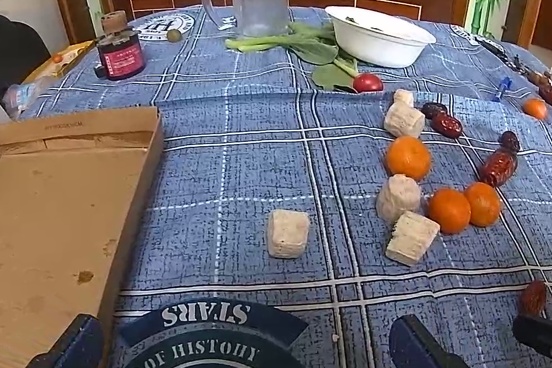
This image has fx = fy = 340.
1. If someone wrongly assumed the tomato at (x=366, y=83) and the pale sugarcane chunk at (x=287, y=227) were equally far from the camera, would they underestimate or overestimate how big the pale sugarcane chunk is compared with the tomato at (x=366, y=83)?
[A] overestimate
[B] underestimate
[A] overestimate
2. Does the cardboard box at (x=20, y=245) appear somewhere other than right of the photo's centre?
[A] yes
[B] no
[A] yes
